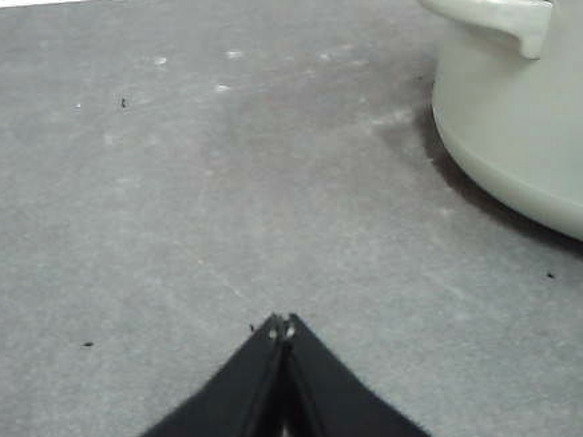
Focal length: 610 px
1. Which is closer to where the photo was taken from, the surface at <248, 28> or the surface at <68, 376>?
the surface at <68, 376>
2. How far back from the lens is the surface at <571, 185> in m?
0.283 m
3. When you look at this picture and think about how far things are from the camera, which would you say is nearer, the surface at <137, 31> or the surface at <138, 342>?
the surface at <138, 342>
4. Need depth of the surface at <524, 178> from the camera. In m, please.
0.301 m
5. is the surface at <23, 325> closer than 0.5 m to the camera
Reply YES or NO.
YES
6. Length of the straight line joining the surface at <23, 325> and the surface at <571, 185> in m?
0.260 m
